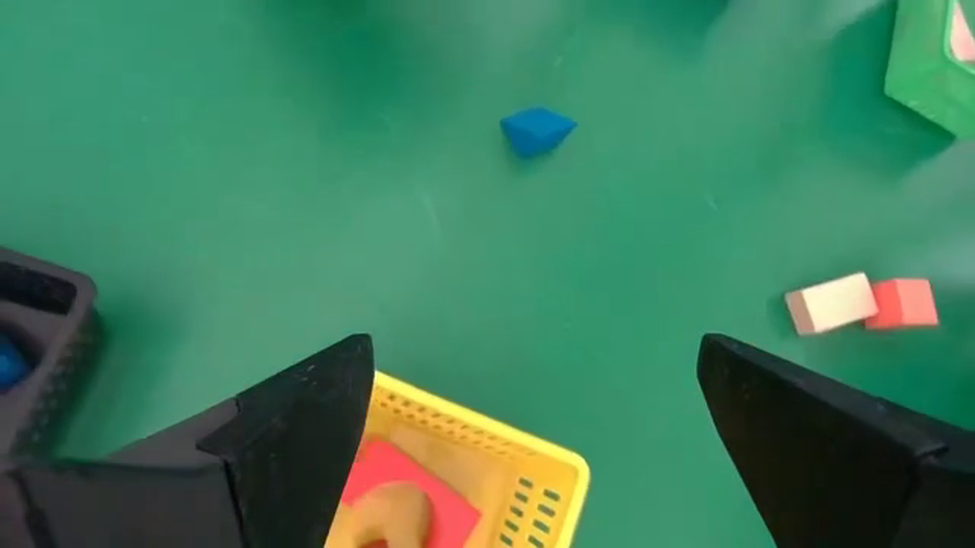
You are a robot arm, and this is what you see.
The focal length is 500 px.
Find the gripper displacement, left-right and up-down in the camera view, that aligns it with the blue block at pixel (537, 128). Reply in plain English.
Aiming the tool tip at the blue block at pixel (537, 128) without moving forward requires 0.015 m right and 0.040 m up.

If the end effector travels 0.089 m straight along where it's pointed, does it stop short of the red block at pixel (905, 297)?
yes

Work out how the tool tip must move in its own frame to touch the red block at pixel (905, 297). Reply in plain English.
In the tool frame, the offset from the fingertips to the red block at pixel (905, 297) is 0.265 m right, 0.067 m down and 0.205 m forward.

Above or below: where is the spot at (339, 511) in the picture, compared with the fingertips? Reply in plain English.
In the picture, the spot at (339, 511) is below the fingertips.

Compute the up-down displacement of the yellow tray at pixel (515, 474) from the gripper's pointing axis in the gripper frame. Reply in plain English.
In the wrist view, the vertical jog that puts the tool tip in line with the yellow tray at pixel (515, 474) is 0.121 m down.

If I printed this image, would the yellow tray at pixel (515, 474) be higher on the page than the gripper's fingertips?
No.

